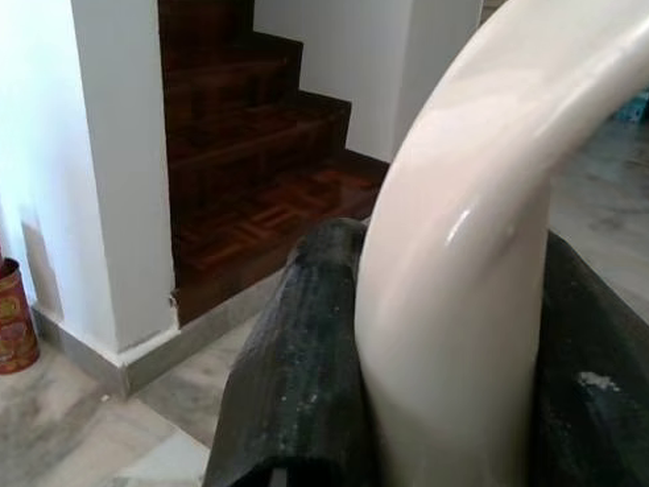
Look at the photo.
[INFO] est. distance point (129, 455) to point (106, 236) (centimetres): 39.2
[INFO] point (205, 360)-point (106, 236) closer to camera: point (106, 236)
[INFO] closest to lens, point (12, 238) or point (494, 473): point (494, 473)
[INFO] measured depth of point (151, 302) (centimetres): 107.1
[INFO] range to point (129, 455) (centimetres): 97.5
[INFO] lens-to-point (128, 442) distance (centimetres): 99.8
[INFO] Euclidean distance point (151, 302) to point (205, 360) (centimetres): 20.1
